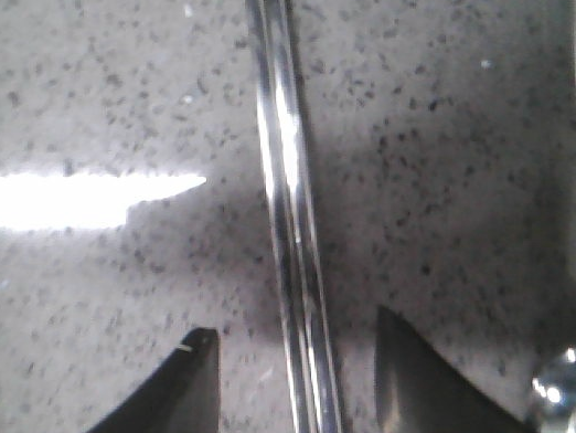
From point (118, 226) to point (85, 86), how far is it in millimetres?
35

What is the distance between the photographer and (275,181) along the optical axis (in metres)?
0.136

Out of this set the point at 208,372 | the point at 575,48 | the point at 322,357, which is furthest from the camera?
the point at 322,357

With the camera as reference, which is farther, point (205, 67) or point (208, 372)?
point (205, 67)

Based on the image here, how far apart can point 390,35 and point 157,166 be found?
0.211 feet

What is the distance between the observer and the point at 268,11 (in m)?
0.126

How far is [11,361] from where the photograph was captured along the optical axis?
0.151 meters

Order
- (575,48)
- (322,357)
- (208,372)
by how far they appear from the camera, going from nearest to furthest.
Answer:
1. (208,372)
2. (575,48)
3. (322,357)

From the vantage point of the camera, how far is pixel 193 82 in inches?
5.14

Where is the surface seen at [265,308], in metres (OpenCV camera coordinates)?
(-0.006, 0.025, 0.145)

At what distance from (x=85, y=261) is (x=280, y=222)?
5.2 centimetres

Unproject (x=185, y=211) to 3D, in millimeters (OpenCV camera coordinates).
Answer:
(-26, -1, 139)

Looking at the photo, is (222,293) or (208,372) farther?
(222,293)

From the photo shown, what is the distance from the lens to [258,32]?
0.127m

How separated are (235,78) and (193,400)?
7.5 cm

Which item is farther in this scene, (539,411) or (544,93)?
(539,411)

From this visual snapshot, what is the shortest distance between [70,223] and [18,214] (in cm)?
1.3

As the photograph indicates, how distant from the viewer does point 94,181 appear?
0.450ft

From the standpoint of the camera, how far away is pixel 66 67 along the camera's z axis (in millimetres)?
130

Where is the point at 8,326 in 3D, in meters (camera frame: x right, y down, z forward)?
(-0.075, 0.030, 0.148)

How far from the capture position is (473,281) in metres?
0.142

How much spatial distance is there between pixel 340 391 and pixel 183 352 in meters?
0.066

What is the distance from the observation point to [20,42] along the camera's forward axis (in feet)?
0.423
